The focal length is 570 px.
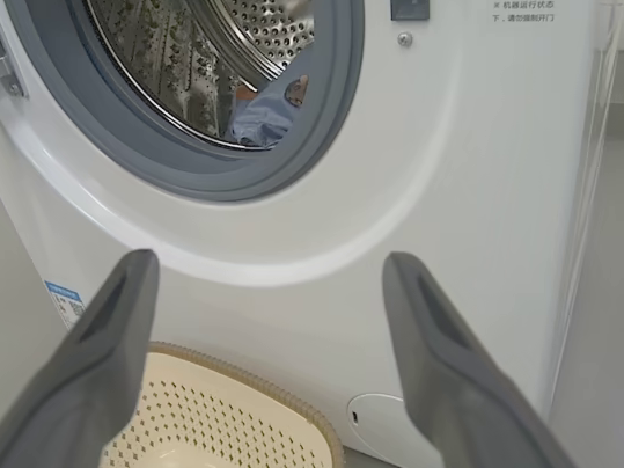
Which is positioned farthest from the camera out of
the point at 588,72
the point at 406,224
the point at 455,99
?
the point at 406,224

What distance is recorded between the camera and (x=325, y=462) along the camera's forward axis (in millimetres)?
498

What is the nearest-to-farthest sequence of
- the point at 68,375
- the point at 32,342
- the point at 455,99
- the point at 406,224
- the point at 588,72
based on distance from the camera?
the point at 68,375 → the point at 588,72 → the point at 455,99 → the point at 406,224 → the point at 32,342

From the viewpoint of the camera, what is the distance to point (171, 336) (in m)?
0.630

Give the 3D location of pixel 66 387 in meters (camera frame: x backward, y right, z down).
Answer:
(-0.074, -0.034, 0.021)

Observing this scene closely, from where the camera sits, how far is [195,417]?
0.620 meters

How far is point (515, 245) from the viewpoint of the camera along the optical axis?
371 millimetres

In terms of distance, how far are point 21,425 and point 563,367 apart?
71.5cm

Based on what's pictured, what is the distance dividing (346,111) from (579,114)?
146 mm

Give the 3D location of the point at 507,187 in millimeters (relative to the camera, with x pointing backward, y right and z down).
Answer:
(-352, 115, -28)

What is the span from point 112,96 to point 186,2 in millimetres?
299

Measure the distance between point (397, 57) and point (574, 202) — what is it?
13.5 cm

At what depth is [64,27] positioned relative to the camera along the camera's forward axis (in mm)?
511

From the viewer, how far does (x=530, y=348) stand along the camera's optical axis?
415 millimetres

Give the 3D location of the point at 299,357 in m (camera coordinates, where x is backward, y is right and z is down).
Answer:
(-0.545, -0.015, 0.118)

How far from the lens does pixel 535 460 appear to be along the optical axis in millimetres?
69

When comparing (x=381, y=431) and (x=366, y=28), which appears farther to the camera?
(x=381, y=431)

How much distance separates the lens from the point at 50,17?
0.495m

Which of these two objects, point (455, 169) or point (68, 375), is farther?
point (455, 169)

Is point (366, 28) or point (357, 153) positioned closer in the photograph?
point (366, 28)

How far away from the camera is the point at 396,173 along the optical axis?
1.312 feet

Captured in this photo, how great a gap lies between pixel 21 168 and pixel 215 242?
23.9 cm

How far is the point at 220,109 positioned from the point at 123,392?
27.08 inches
